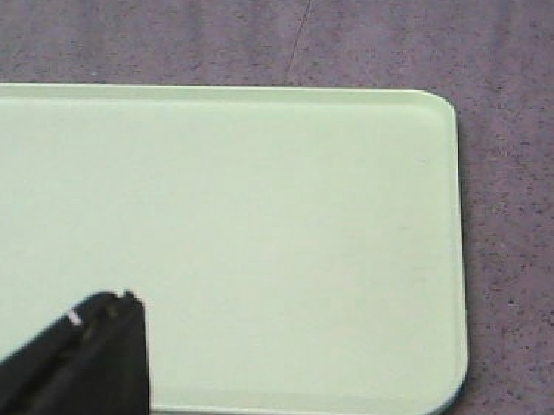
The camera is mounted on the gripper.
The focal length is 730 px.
[INFO] fingers to the light-green tray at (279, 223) forward along the approach axis: 27.9cm
[INFO] the light-green tray horizontal side vs hand: Left
